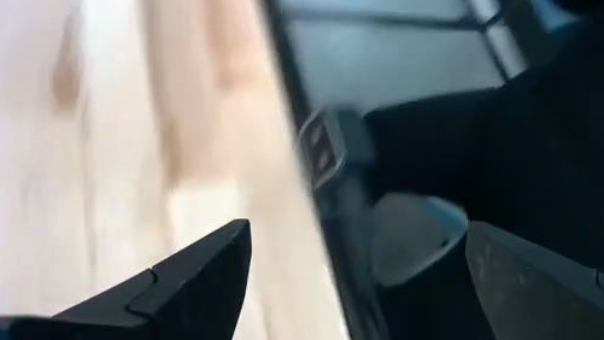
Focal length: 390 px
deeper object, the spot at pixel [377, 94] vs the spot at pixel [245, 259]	spot at pixel [377, 94]
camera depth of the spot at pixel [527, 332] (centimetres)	7.8
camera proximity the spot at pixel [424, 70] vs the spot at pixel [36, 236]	spot at pixel [36, 236]
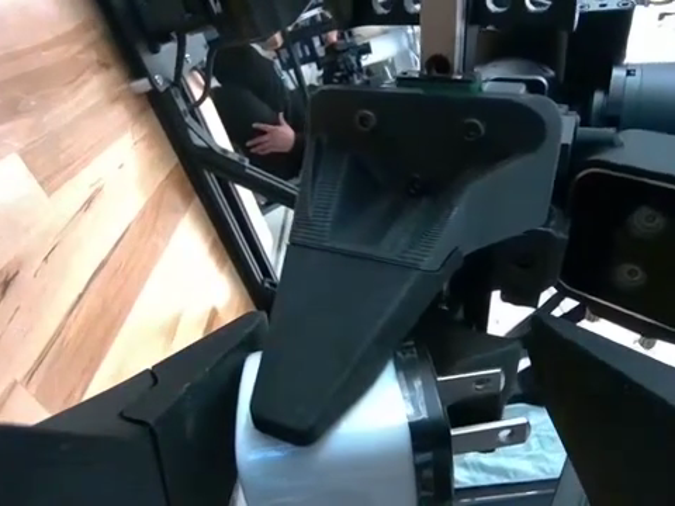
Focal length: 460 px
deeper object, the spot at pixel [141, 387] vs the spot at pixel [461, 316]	spot at pixel [461, 316]
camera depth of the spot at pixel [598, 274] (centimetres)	13.3
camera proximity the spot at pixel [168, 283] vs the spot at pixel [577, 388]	spot at pixel [577, 388]
